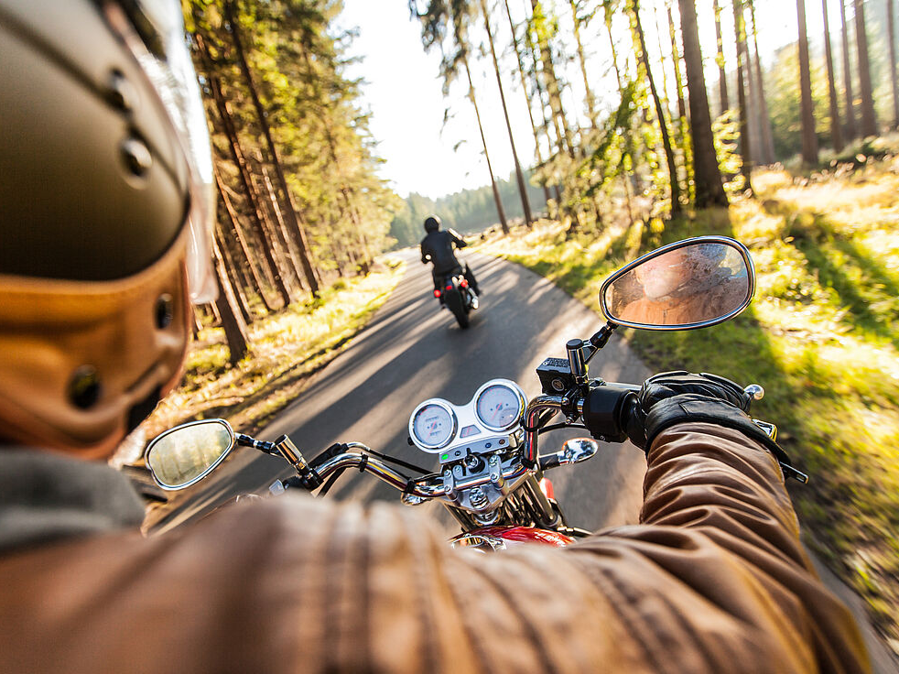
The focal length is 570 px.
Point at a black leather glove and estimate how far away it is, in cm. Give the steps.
Pixel: (693, 408)
Endpoints: (637, 401), (785, 452)
Apparent size = sqrt((785 - 637)^2 + (452 - 401)^2) = 157 px
Actual size ≈ 14.9 cm
Distance from the camera = focal length * actual size / apparent size = 570 * 14.9 / 157 = 54.1 cm
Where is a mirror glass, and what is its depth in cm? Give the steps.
Pixel: (681, 286)
Endpoints: (601, 303), (752, 272)
Apparent size = sqrt((752 - 601)^2 + (303 - 272)^2) = 154 px
Actual size ≈ 15.6 cm
Distance from the camera = focal length * actual size / apparent size = 570 * 15.6 / 154 = 57.7 cm
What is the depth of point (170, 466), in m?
0.65
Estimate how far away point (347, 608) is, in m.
0.31
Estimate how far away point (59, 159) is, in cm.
39.7
